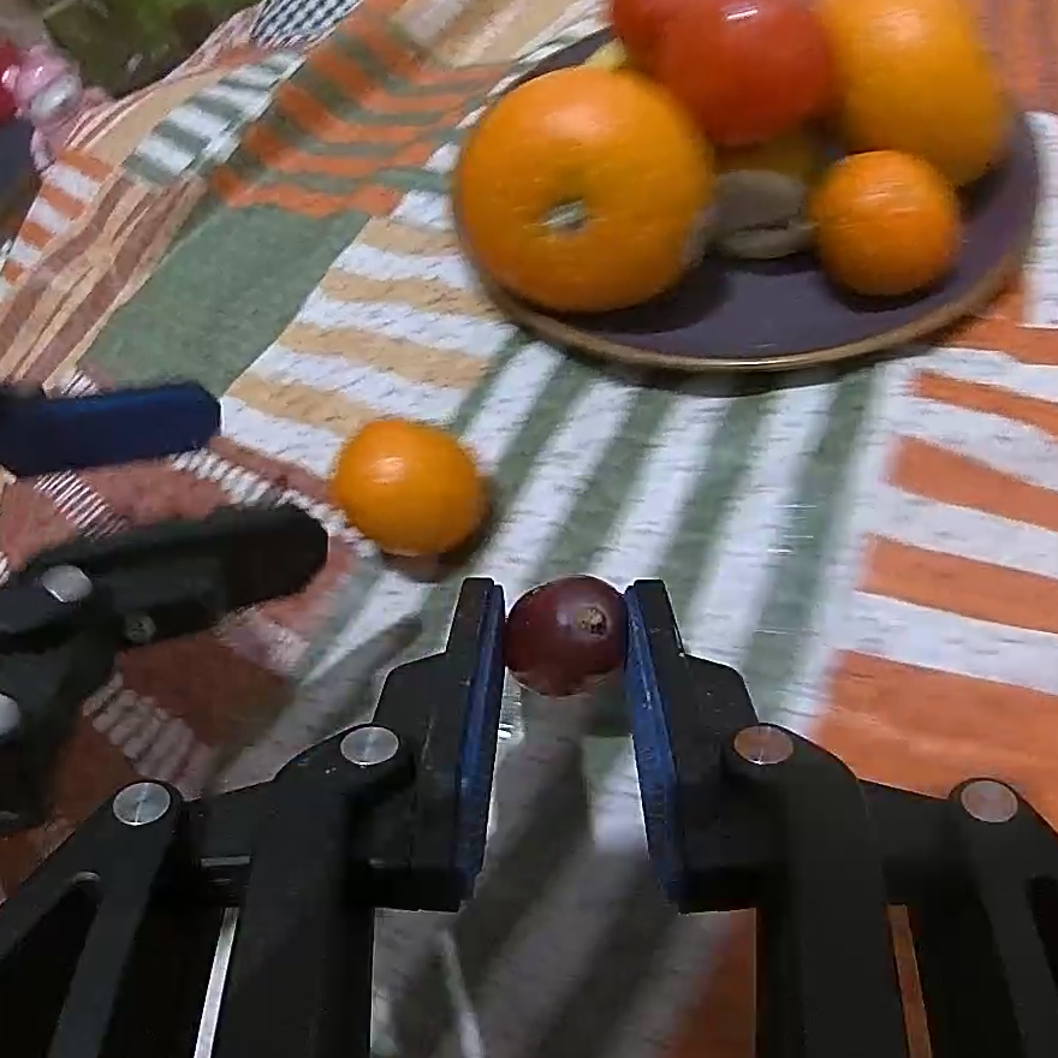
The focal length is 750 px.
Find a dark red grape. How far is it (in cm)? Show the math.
Pixel: (565, 629)
Edge pixels: (565, 577), (565, 695)
Span in the image = 695 - 577 = 118 px
True span ≈ 1.9 cm
Distance = focal length · true span / span in the image = 750 · 1.9 / 118 = 12.1 cm
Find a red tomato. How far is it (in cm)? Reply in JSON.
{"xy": [746, 59], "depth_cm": 15.4}
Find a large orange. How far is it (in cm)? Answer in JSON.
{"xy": [586, 179], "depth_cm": 16.3}
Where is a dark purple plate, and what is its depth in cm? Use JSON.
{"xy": [772, 315], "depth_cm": 18.9}
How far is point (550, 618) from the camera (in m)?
0.11
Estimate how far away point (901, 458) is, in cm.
14.9
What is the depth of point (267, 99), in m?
0.30
